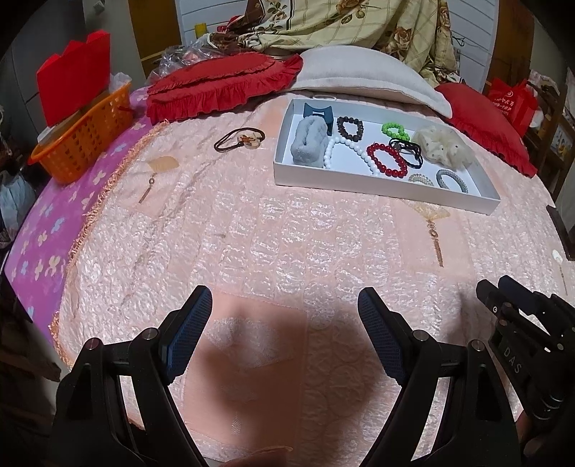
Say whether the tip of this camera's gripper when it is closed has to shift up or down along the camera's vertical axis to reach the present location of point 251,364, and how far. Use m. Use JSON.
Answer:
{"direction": "down", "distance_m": 0.066}

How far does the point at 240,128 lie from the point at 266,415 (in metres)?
0.377

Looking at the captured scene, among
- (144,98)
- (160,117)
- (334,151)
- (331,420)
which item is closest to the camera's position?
(331,420)

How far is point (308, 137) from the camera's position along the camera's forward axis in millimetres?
245

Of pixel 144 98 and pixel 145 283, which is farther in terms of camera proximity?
pixel 144 98

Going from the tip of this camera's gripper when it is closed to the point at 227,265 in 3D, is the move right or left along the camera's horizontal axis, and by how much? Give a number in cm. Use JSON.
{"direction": "left", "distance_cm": 5.3}

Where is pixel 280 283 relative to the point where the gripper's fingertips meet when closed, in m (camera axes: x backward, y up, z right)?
(-0.061, -0.007, -0.004)

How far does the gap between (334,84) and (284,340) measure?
481mm

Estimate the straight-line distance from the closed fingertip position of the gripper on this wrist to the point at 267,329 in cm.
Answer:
5.8

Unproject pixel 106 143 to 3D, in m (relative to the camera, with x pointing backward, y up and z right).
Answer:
(-0.377, 0.225, -0.438)

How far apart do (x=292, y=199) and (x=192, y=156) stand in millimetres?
180

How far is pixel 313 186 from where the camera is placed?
0.253 meters

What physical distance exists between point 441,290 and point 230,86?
1.522 ft

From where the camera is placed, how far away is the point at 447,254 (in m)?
0.199

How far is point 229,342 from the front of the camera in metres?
0.162

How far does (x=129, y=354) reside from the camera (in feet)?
0.183

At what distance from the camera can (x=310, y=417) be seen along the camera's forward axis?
0.410 ft

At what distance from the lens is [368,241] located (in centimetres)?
21.2

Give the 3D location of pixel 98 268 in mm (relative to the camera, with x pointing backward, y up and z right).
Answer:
(-200, -41, -230)

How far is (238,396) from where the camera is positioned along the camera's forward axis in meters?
0.135

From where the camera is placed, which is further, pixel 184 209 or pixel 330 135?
pixel 330 135

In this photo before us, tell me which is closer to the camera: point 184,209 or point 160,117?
point 184,209

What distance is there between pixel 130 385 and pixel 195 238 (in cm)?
16.9

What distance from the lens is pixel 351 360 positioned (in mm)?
150

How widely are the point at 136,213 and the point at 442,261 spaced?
0.377 meters

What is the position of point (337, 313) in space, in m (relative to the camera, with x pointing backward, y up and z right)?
(-0.174, -0.066, 0.044)

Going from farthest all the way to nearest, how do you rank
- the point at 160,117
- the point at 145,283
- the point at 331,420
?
the point at 160,117, the point at 145,283, the point at 331,420
